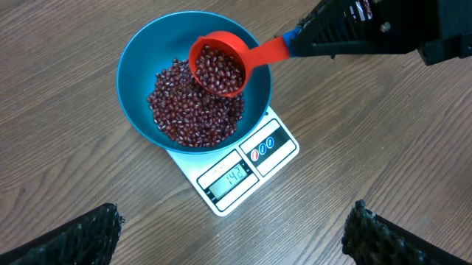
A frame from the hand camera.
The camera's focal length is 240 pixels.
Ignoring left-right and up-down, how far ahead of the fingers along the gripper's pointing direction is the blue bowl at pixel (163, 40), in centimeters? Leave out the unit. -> 24.3
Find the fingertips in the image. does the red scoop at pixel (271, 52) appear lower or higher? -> higher
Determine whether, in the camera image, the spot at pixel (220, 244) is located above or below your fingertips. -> below
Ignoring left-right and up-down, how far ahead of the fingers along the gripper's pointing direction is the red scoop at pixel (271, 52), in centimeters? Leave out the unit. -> 14.3
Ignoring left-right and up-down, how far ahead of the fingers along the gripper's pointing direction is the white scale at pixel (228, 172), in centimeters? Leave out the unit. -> 19.5
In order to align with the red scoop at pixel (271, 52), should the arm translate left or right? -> right
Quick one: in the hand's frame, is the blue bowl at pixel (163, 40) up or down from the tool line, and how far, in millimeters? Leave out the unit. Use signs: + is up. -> 45
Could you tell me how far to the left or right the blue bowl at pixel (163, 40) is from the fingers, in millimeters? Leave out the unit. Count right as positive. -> -91
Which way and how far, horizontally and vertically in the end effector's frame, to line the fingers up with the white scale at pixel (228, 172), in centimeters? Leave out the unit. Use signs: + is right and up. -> [-1.1, -11.7]
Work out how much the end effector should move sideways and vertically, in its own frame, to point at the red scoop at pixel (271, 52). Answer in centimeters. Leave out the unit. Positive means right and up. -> [2.9, 4.4]
